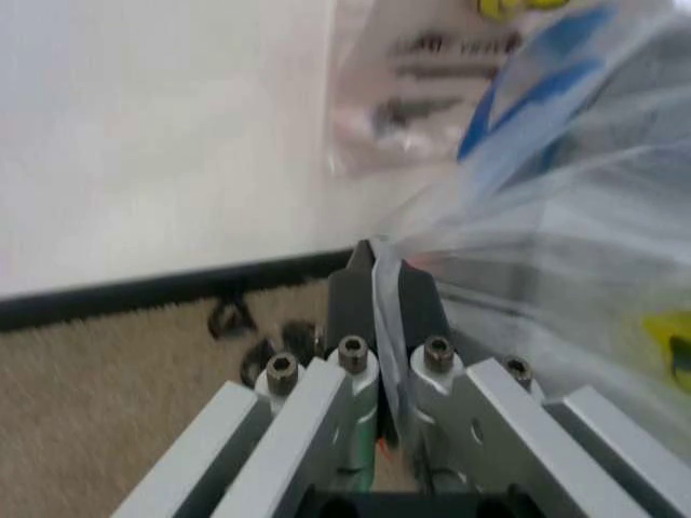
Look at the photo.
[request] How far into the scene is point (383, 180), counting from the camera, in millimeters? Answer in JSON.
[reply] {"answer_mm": 445}
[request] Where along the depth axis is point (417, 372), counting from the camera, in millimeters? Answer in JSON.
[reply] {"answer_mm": 92}
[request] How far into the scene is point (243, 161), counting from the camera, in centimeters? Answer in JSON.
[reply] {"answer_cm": 36.6}
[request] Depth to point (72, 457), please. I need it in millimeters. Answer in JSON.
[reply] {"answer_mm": 391}
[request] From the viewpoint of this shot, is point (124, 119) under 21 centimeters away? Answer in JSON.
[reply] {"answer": false}
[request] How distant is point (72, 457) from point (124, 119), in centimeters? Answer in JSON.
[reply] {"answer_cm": 29.5}
